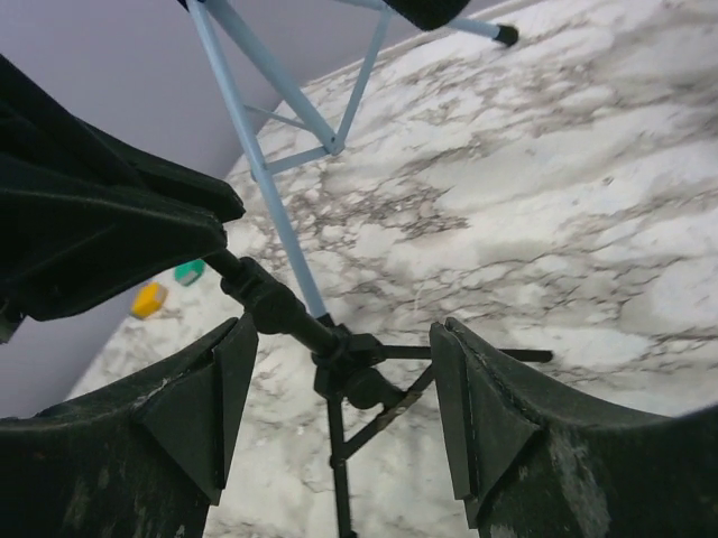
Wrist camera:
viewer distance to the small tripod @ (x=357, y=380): 22.3 centimeters.
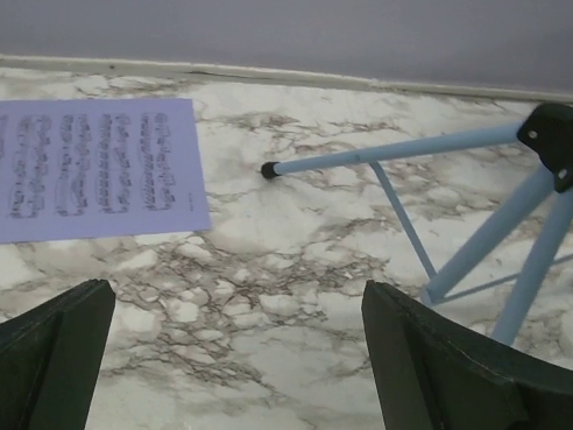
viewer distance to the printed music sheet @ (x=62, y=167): 49.6 centimeters.
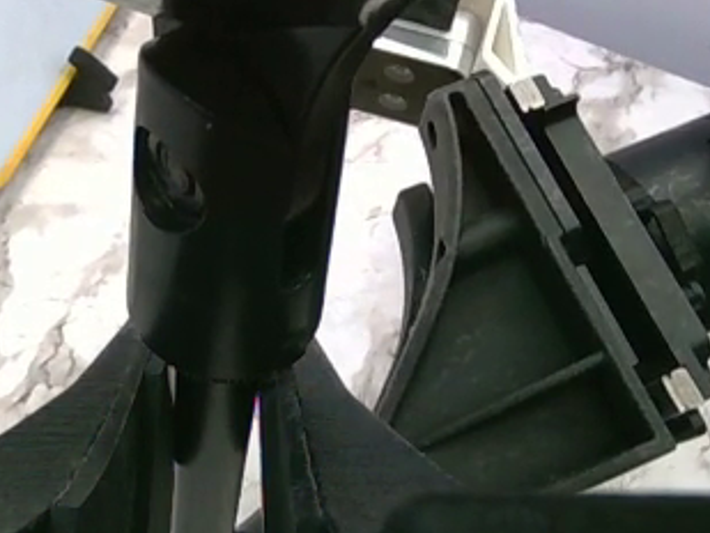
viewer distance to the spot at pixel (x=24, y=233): 44.8 centimeters.
